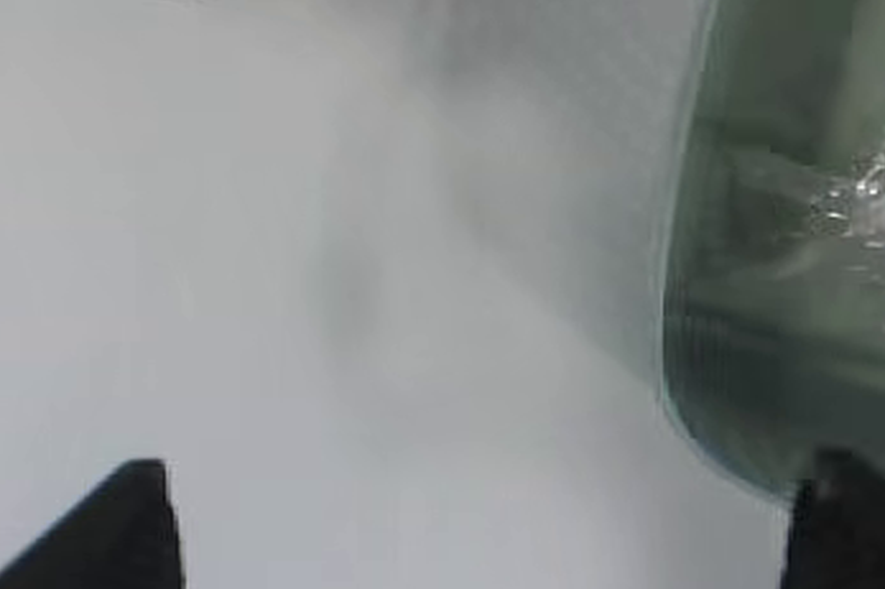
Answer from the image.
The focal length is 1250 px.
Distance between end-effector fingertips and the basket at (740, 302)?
Roughly 26.2 cm.
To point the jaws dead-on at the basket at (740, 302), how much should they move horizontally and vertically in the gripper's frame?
8.2 cm right / 10.2 cm down.
